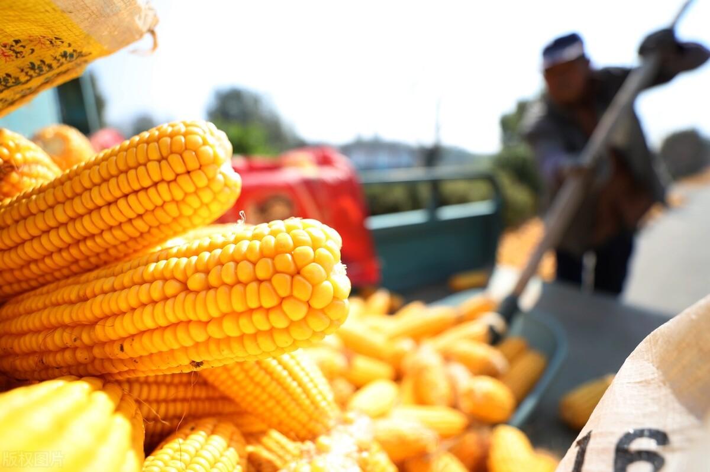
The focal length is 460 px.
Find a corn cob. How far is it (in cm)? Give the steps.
Pixel: (280, 393)
Edges: (205, 369), (338, 412)
Size in the image = √((338 − 205)² + (412 − 369)²) = 140 px
Real size ≈ 6.5 cm
Distance = focal length × real size / size in the image = 460 × 6.5 / 140 = 21.4 cm
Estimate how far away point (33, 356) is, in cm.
17.9
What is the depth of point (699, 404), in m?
0.133
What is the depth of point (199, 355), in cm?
16.2
